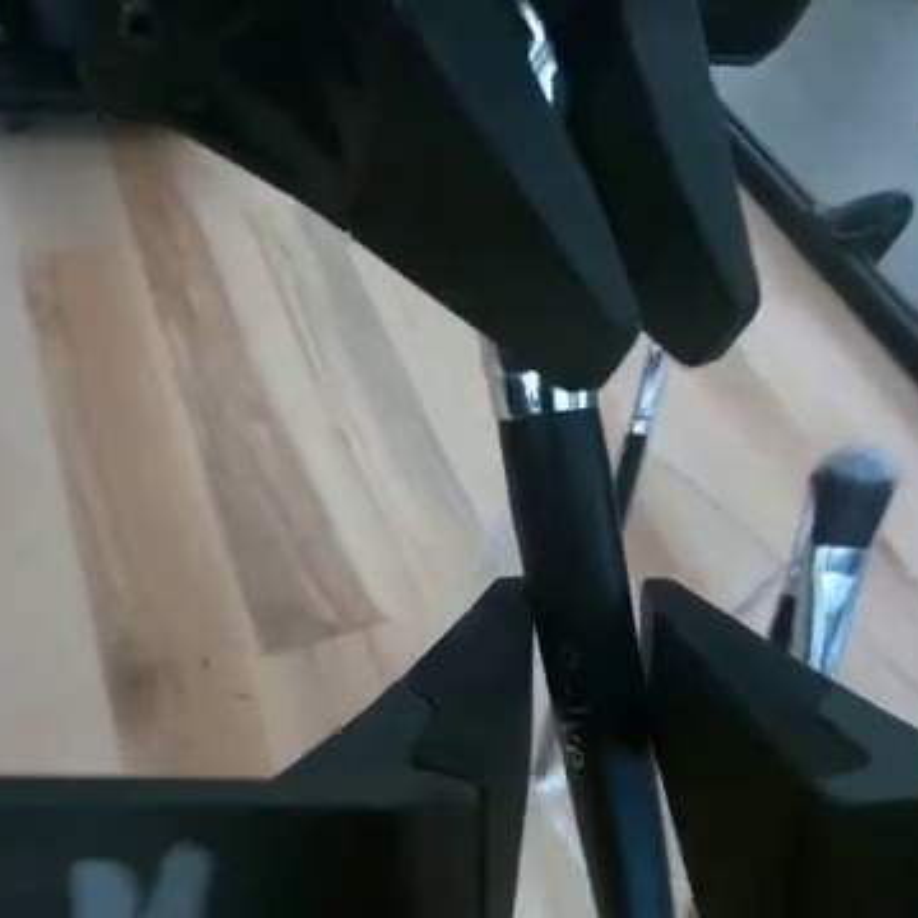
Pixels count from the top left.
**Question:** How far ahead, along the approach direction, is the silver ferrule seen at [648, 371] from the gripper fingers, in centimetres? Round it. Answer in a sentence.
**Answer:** In the pointing direction, the distance still to close between the jaws and the silver ferrule seen at [648, 371] is 28 cm.

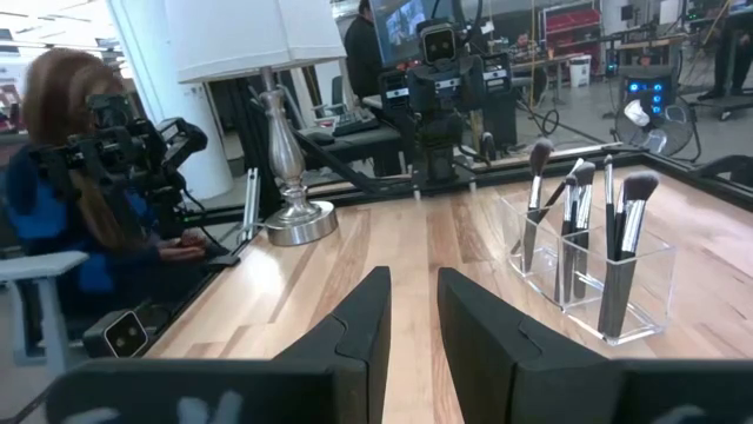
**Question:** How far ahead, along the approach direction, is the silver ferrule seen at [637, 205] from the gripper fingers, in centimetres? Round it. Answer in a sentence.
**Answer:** In the pointing direction, the distance still to close between the jaws and the silver ferrule seen at [637, 205] is 20 cm.

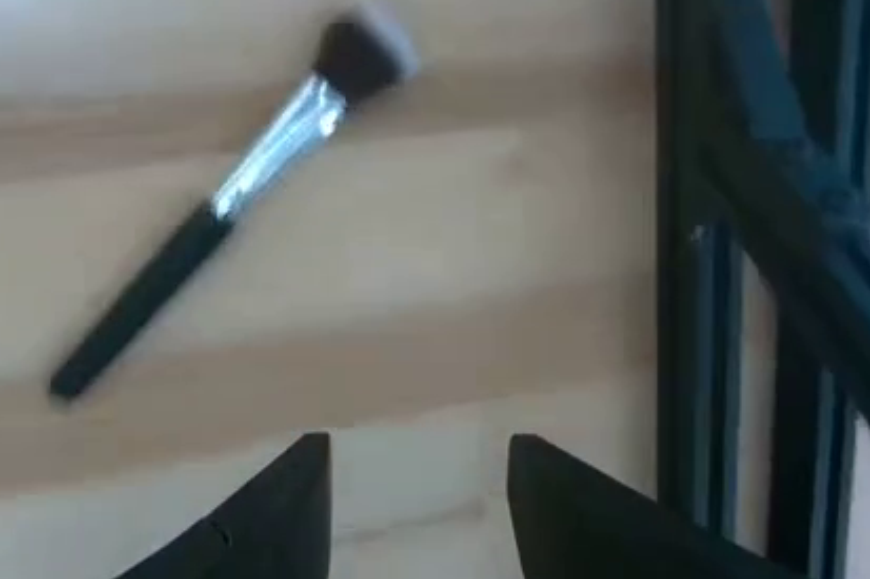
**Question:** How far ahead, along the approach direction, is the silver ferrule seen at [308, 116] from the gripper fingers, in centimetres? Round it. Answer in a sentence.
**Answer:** In the pointing direction, the distance still to close between the jaws and the silver ferrule seen at [308, 116] is 11 cm.

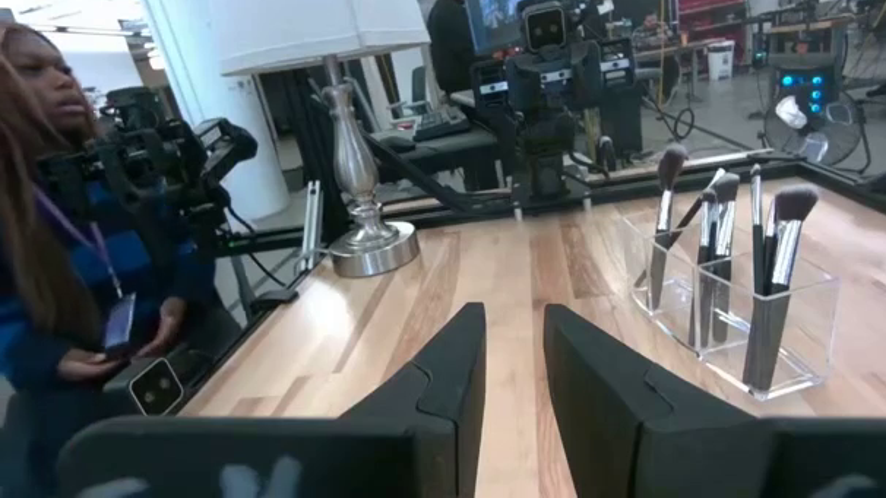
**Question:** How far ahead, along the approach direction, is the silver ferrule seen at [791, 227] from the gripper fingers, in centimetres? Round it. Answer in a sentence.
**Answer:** In the pointing direction, the distance still to close between the jaws and the silver ferrule seen at [791, 227] is 20 cm.

